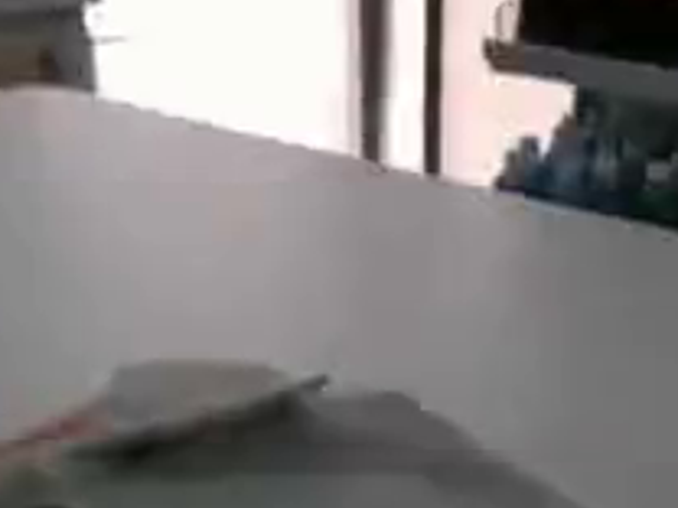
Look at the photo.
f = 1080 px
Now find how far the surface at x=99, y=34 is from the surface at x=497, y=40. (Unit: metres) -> 1.74
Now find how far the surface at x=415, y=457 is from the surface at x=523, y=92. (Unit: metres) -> 1.90
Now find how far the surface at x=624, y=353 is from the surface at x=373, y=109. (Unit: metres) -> 1.99
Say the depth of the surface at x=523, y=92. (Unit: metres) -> 2.18
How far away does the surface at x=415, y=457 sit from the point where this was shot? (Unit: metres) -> 0.35
